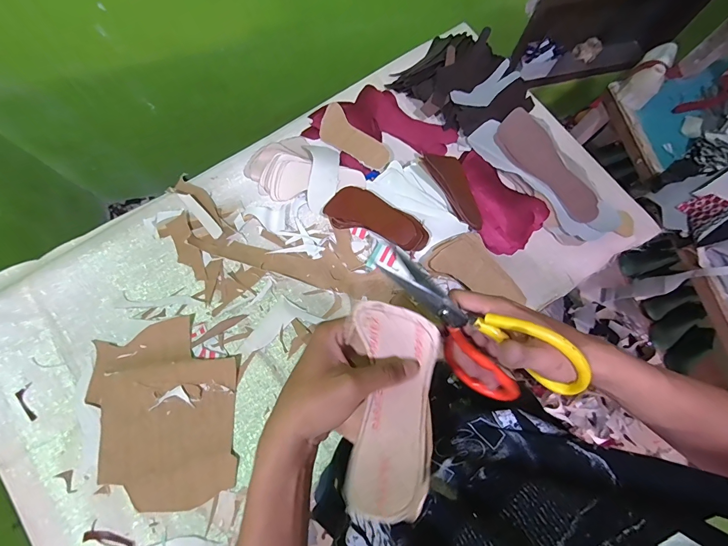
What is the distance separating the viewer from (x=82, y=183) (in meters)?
1.338

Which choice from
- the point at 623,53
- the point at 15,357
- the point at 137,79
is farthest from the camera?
the point at 623,53

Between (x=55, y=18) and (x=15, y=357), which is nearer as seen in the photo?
(x=15, y=357)

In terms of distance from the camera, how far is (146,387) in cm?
61.5

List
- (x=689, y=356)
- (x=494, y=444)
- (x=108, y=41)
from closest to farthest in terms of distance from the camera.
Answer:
(x=494, y=444) → (x=108, y=41) → (x=689, y=356)

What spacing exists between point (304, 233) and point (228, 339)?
238mm

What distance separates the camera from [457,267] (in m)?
0.638

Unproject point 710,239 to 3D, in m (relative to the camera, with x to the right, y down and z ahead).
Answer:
(0.773, -0.074, 0.804)

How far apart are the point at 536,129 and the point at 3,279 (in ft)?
3.490

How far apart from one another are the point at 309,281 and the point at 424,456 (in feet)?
1.480

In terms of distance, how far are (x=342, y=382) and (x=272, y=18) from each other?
94.5cm

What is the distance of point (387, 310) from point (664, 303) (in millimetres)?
1264

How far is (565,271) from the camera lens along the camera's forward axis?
70.3 cm

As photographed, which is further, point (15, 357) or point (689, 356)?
point (689, 356)

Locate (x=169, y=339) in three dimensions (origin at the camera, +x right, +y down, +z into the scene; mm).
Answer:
(-344, 118, 637)

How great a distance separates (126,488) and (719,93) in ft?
5.024

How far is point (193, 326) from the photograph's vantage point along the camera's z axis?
2.121ft

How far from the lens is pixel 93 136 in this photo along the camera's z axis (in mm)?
1135

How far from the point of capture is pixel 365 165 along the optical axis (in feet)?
2.352

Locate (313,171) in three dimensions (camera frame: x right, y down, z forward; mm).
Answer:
(-99, -198, 703)

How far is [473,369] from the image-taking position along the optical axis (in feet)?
1.164

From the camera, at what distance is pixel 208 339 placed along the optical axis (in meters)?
0.644

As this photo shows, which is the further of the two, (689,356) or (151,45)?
(689,356)
